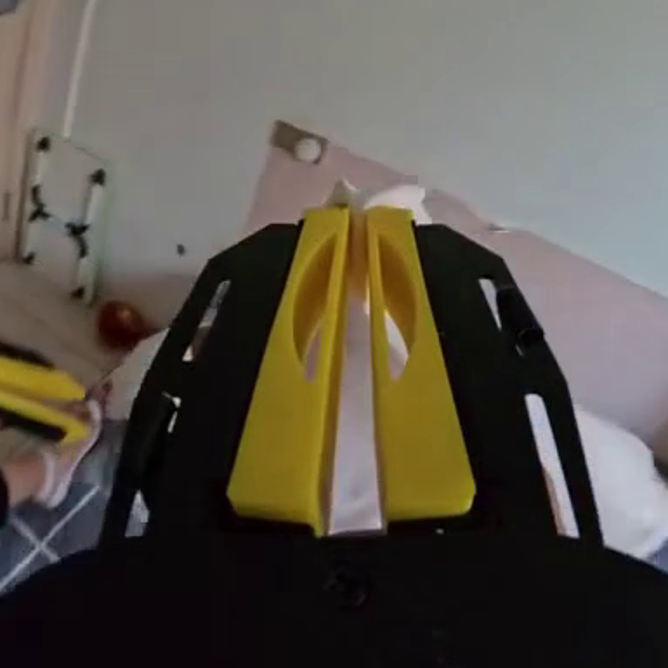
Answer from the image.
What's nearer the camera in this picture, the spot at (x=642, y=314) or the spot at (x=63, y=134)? the spot at (x=642, y=314)
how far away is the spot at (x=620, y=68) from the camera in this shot around 0.98 meters
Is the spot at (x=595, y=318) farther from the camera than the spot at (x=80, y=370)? no
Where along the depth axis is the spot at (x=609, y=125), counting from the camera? around 1.06 meters
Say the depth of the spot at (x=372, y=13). around 1.13 meters
